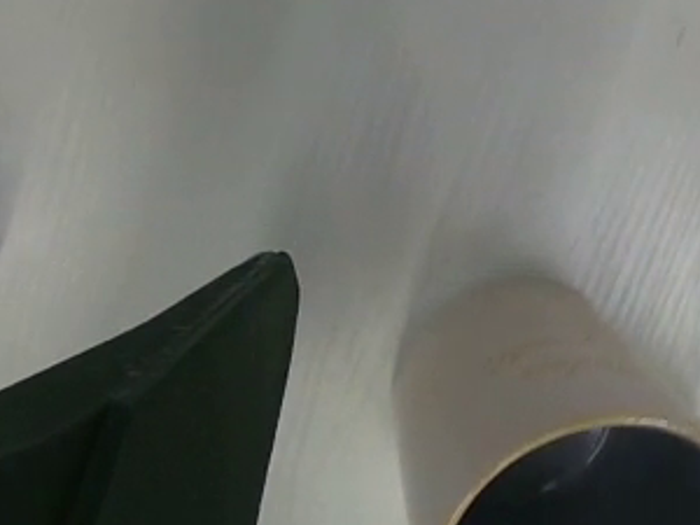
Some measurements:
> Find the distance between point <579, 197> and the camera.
Point <579, 197> sits 0.310 m from the camera.
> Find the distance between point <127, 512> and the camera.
Point <127, 512> sits 0.092 m from the camera.
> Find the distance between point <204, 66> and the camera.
Point <204, 66> sits 0.298 m from the camera.
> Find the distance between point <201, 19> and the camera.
Point <201, 19> sits 0.294 m from the camera.
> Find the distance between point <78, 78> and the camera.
Point <78, 78> sits 0.298 m from the camera.
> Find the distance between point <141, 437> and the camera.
Point <141, 437> sits 0.093 m from the camera.
